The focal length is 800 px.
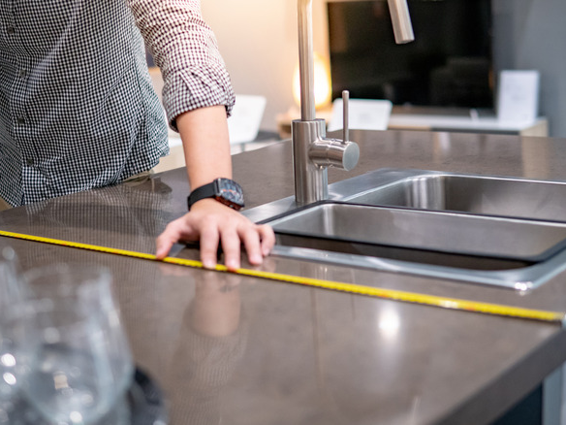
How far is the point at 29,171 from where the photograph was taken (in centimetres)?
146

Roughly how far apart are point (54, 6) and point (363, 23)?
146 inches

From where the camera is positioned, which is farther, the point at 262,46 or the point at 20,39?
the point at 262,46

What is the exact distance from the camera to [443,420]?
0.57 meters

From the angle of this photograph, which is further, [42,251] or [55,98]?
[55,98]

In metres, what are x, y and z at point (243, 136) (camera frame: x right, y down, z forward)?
(-0.21, -0.41, 4.37)

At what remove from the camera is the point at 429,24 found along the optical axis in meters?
4.55

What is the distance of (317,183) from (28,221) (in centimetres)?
45

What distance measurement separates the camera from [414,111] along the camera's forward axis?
4.73m

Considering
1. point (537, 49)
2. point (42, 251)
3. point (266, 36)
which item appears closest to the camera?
point (42, 251)

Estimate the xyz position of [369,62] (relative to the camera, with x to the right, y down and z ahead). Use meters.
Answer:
(0.52, -0.90, 4.86)

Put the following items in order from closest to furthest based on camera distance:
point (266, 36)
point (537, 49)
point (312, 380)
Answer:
point (312, 380)
point (537, 49)
point (266, 36)

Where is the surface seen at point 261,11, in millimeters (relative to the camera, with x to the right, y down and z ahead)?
(-145, -1332, 5311)

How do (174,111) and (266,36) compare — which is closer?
(174,111)

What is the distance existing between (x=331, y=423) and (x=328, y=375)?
8 centimetres

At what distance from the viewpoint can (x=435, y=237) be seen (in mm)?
1174

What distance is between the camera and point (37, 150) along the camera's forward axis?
1.45 m

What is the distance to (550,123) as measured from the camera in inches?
173

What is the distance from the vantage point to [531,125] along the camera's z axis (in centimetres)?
421

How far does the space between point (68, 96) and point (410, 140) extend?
0.79 metres

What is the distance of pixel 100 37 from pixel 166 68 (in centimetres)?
25

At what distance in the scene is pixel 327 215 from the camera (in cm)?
125

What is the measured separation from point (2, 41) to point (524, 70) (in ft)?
11.7
